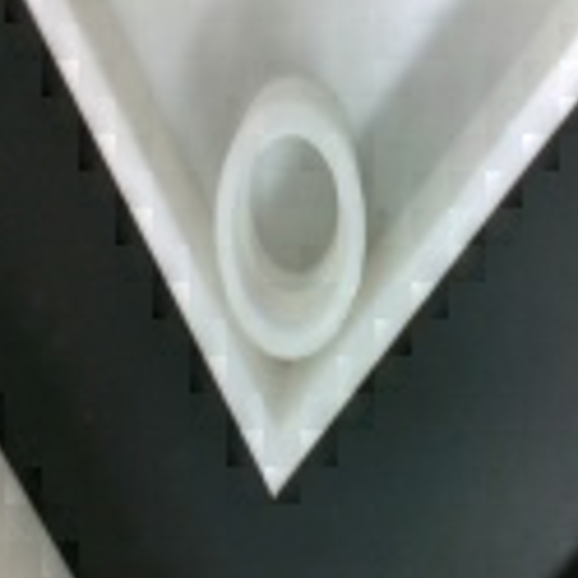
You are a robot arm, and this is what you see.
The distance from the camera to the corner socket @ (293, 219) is 186 mm.
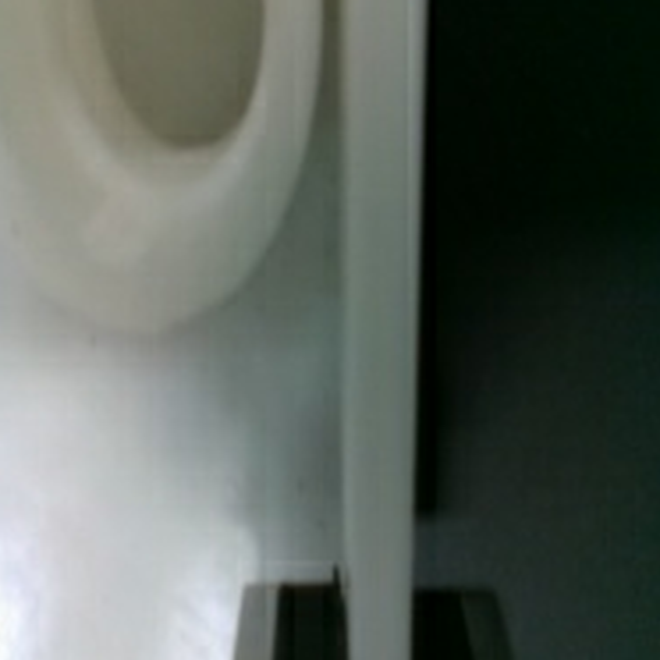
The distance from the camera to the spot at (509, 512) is 119 mm.
